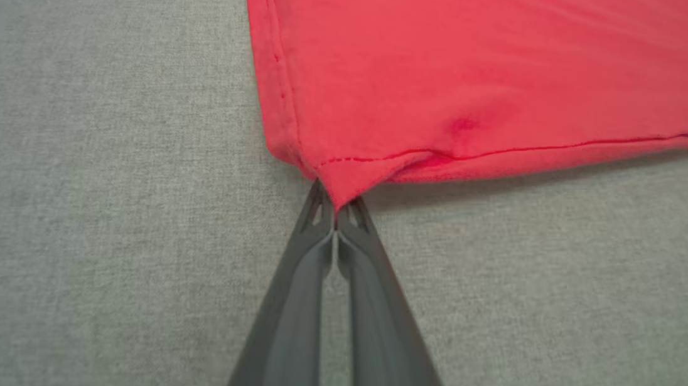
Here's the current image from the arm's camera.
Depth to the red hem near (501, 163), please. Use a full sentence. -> Along the camera's viewing axis, the red hem near (501, 163) is 0.134 m out.
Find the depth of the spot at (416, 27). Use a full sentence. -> From the lens, the spot at (416, 27) is about 0.162 m away.
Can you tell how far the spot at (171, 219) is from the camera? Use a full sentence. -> Along the camera's viewing axis, the spot at (171, 219) is 0.113 m out.
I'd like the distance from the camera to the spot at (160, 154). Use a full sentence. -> The range from the camera to the spot at (160, 154) is 0.122 m.
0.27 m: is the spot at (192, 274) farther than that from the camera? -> no
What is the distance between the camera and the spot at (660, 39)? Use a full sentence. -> The depth of the spot at (660, 39) is 0.187 m.
